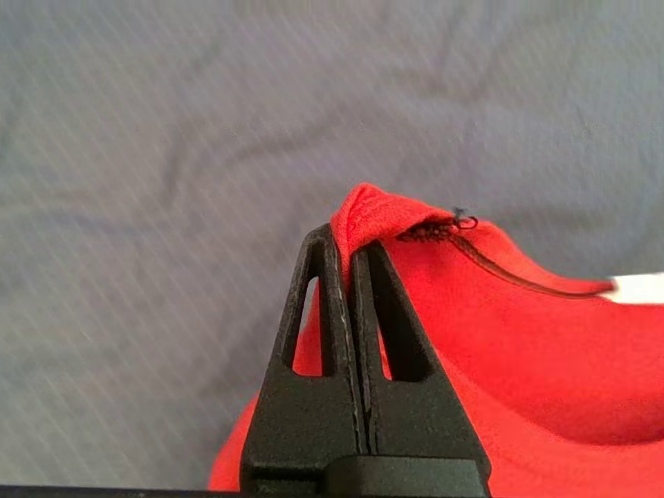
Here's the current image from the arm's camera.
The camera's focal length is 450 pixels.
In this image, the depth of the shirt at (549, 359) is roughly 0.21 m.
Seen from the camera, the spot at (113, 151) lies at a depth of 0.19 m.
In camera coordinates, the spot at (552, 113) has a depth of 0.26 m.
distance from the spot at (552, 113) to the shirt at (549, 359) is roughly 0.14 m
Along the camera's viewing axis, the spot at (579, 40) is 0.27 m out.
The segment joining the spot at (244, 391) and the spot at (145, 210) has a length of 0.09 m.
